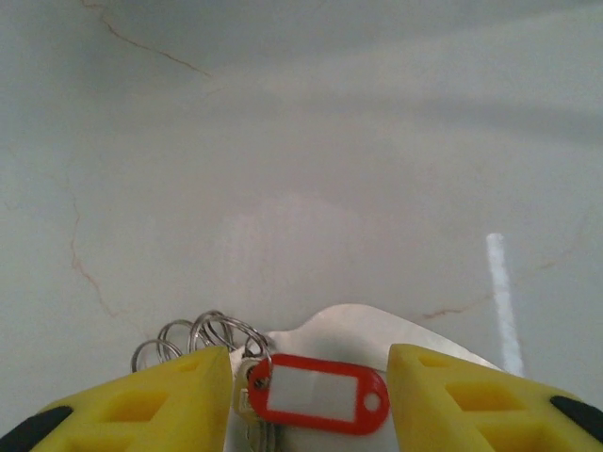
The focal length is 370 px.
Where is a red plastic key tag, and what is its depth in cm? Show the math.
Position in the image: (311, 393)
Endpoints: (314, 428), (323, 361)
Size in pixels = sqrt((323 - 314)**2 + (428 - 361)**2) = 68 px
Real size ~ 2.2 cm
Depth = focal length * real size / size in pixels = 370 * 2.2 / 68 = 12.0 cm
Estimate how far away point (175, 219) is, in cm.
15.4
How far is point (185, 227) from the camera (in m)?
0.153
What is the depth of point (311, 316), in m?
0.138
